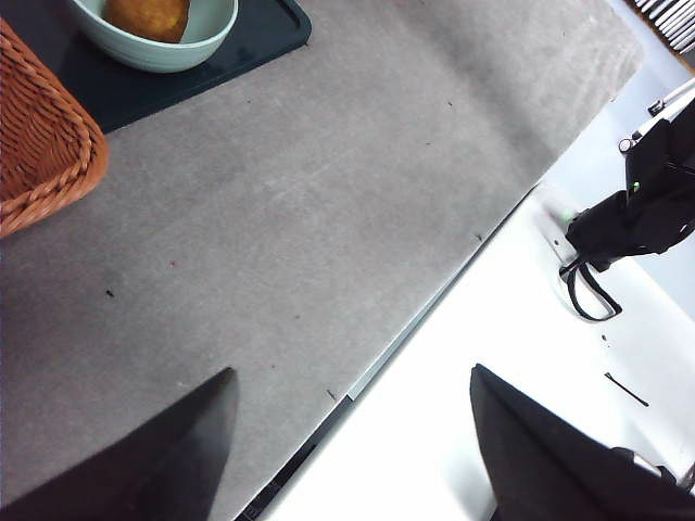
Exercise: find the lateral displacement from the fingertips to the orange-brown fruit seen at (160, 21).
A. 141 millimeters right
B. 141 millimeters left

B. 141 millimeters left

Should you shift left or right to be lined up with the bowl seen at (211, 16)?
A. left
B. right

A. left

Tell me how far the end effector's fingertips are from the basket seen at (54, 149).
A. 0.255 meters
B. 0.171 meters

A. 0.255 meters

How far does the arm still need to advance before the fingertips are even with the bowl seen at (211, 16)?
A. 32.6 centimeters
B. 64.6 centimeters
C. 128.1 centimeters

A. 32.6 centimeters

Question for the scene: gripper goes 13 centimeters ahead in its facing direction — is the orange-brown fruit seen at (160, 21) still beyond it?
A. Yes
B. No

A. Yes

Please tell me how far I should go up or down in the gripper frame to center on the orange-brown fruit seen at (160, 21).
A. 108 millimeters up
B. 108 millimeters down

A. 108 millimeters up

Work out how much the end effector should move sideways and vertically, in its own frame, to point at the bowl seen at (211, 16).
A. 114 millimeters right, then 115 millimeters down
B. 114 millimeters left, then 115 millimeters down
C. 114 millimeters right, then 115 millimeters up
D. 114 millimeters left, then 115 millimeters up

D. 114 millimeters left, then 115 millimeters up

